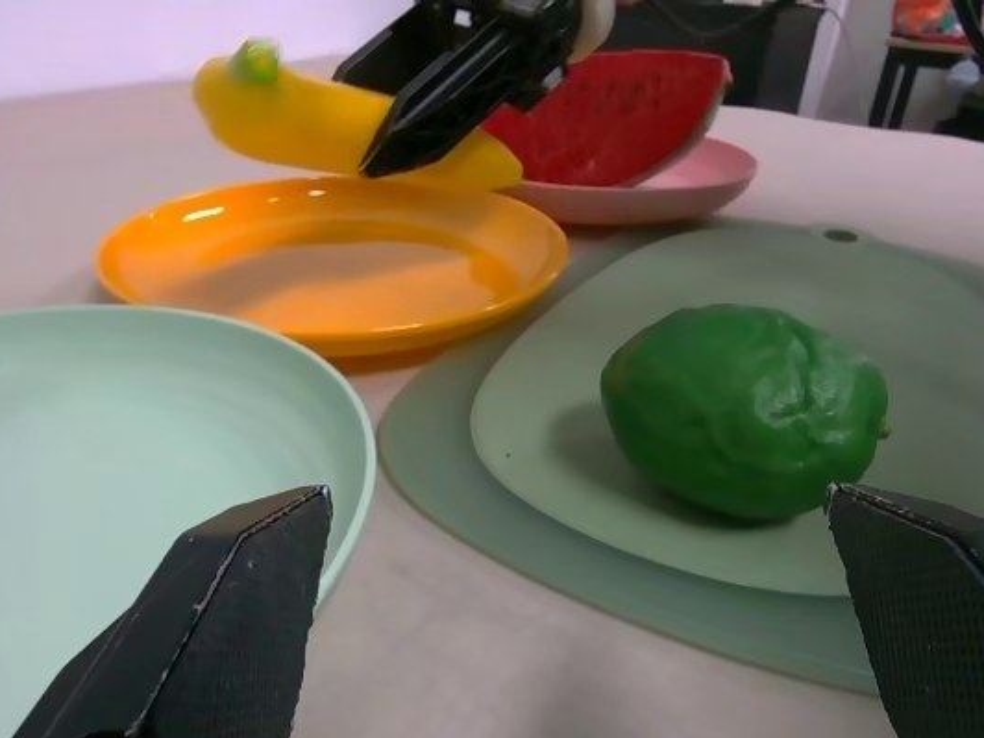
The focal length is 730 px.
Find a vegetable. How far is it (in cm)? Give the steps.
Pixel: (738, 405)
Edges: (620, 349), (864, 470)
Apparent size = √((864 - 620)² + (470 - 349)²) = 272 px
True size ≈ 6.5 cm
Distance = focal length · true size / apparent size = 730 · 6.5 / 272 = 17.4 cm
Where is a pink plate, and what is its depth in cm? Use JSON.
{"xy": [688, 193], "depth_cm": 37.3}
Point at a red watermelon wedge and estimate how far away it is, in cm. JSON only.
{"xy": [627, 111], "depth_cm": 40.4}
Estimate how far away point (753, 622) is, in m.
0.164
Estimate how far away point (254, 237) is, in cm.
34.7
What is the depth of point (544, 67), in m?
0.271
